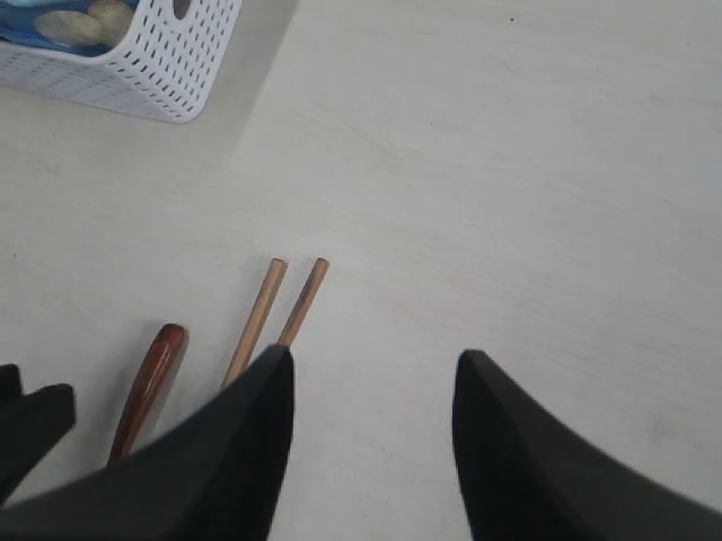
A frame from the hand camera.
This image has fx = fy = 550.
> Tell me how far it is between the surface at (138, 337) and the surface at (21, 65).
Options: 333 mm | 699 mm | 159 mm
159 mm
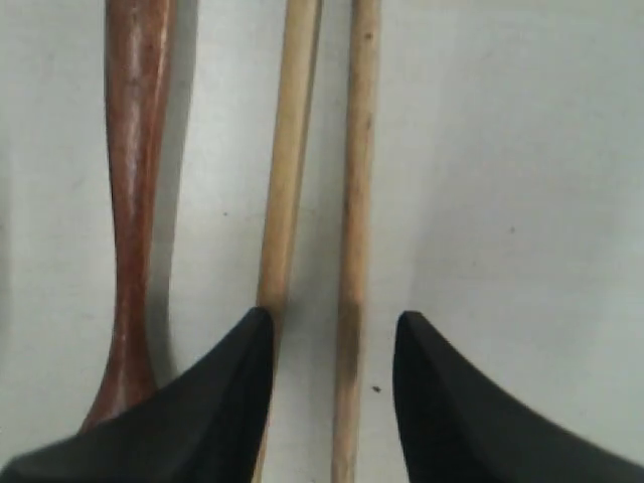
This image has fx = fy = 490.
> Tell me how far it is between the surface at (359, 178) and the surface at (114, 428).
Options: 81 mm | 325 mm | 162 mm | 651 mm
81 mm
